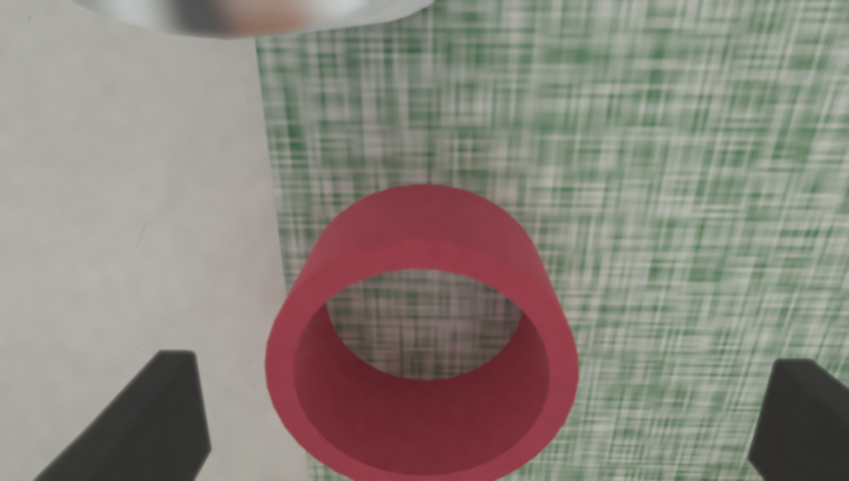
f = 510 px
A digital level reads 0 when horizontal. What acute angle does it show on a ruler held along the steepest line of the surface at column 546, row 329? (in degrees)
0
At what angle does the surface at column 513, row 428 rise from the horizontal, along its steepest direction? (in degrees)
90
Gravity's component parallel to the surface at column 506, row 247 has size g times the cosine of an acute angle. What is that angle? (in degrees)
0
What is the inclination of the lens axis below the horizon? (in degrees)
66
